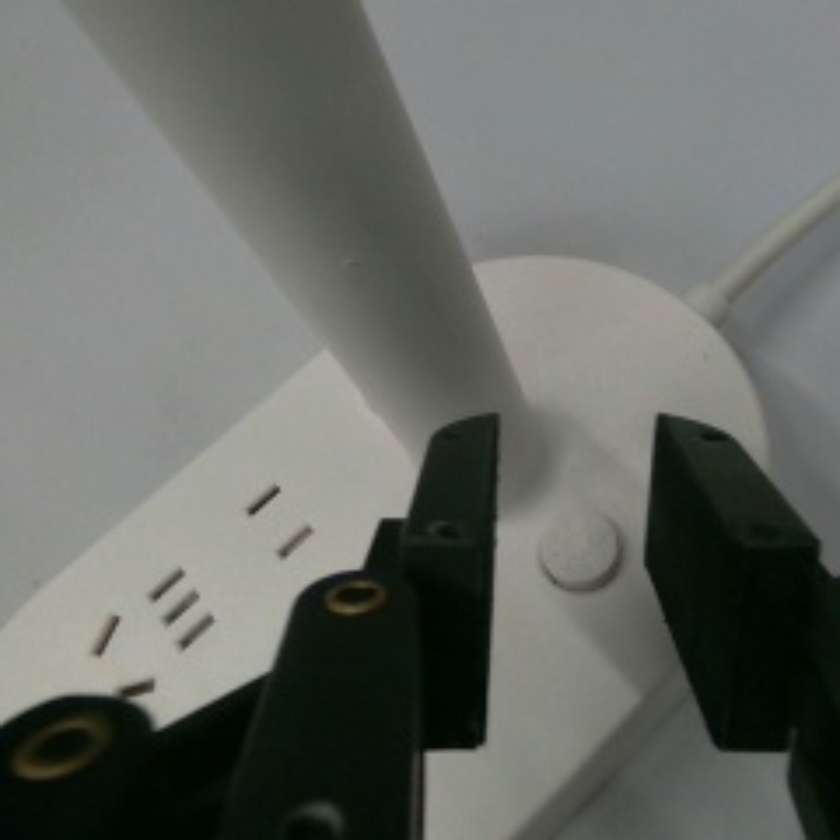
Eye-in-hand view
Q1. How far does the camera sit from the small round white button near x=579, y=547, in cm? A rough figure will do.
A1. 13 centimeters from the camera.

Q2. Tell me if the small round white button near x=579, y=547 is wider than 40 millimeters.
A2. nope

